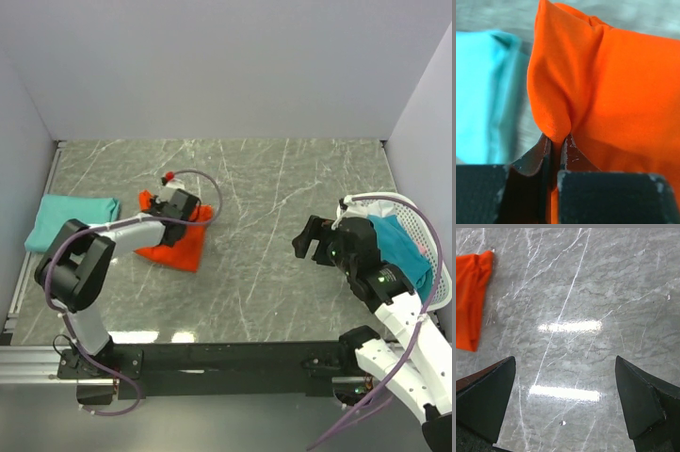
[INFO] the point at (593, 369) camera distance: 11.9 in
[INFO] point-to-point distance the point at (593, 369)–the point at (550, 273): 7.6 in
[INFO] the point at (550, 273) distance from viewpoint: 13.5 in
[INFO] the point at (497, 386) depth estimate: 4.5 in
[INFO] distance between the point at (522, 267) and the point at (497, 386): 12.2 in
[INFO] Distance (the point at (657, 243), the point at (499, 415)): 12.2 in
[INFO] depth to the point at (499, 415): 4.7 in
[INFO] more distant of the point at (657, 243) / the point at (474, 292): the point at (474, 292)
